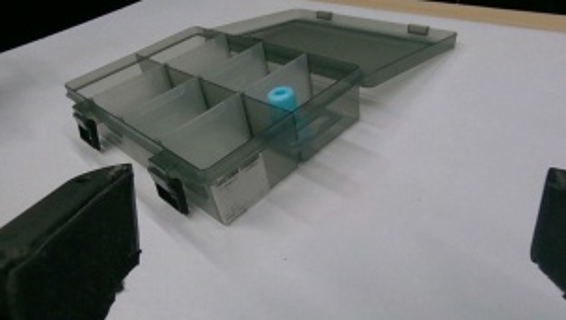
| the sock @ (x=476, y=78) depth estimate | Not in this picture. |
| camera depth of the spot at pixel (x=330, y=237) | 0.21 metres. |
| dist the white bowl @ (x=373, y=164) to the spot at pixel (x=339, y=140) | No white bowl in this image. |
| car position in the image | Can't see any car. |
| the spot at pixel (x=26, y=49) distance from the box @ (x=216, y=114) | 0.47 metres. |
